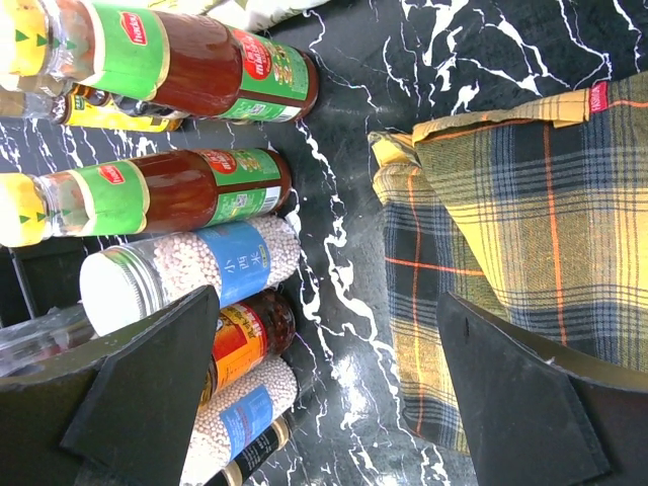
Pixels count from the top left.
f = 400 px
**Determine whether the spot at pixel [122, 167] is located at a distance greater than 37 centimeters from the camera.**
No

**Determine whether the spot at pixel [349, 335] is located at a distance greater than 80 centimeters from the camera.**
No

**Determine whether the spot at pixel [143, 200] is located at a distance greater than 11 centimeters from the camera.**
Yes

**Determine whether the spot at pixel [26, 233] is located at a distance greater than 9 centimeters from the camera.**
Yes

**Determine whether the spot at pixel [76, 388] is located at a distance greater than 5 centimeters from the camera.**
Yes

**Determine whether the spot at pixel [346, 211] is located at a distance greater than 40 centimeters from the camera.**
No

